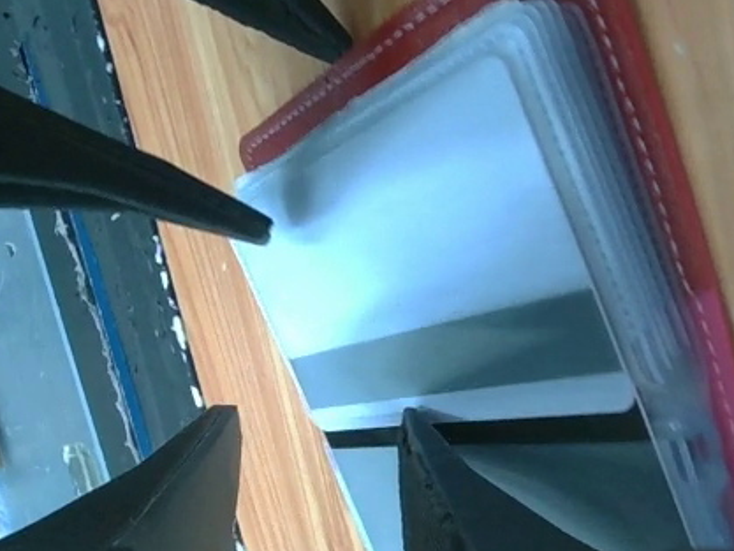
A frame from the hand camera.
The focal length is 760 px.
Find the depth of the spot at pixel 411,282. ~13.5 centimetres
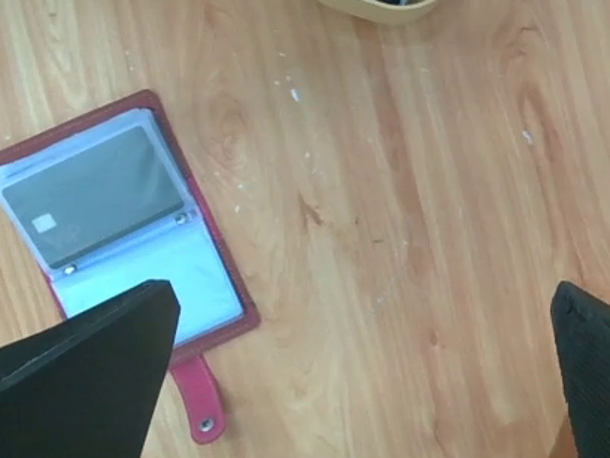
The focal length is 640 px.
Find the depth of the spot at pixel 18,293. ~40.6 centimetres
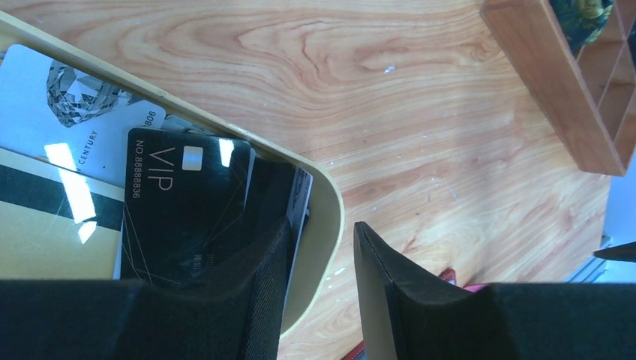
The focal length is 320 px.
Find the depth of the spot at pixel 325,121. ~21.0 centimetres
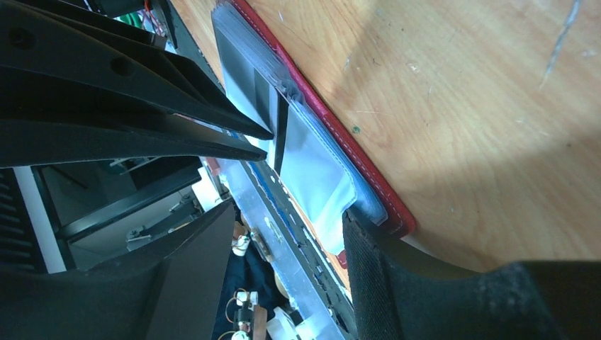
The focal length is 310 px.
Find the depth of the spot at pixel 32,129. ~12.2 centimetres
